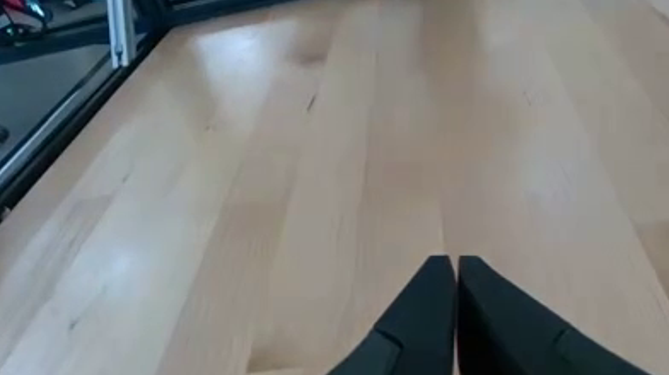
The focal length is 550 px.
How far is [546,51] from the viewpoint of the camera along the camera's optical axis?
418mm

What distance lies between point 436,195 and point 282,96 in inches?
8.41

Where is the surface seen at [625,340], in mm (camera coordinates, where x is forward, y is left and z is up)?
(208, -116, -61)

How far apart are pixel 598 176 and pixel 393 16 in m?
0.342

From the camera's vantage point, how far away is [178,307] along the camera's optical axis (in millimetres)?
307

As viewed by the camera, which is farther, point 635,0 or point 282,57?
point 282,57

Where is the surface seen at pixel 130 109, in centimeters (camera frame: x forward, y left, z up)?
(55.7, 19.2, 7.4)

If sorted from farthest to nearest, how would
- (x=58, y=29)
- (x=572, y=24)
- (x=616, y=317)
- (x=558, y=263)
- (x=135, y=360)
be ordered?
1. (x=58, y=29)
2. (x=572, y=24)
3. (x=135, y=360)
4. (x=558, y=263)
5. (x=616, y=317)

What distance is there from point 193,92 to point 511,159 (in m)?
0.337

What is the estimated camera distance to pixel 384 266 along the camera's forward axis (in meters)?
0.283

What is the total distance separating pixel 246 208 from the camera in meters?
0.363

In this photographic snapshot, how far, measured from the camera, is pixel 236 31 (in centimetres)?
66.7

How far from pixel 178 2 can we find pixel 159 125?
31.6 centimetres

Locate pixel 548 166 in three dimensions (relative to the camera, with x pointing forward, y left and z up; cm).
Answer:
(30.8, -12.4, 1.2)

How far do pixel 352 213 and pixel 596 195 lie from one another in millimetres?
136

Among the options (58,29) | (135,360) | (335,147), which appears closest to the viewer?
(135,360)

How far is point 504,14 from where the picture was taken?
1.637ft

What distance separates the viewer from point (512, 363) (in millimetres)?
70

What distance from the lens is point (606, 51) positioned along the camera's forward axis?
392mm

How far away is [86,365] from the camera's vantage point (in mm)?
293

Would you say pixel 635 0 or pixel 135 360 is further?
pixel 635 0

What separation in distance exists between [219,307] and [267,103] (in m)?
0.231

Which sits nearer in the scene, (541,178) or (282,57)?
(541,178)
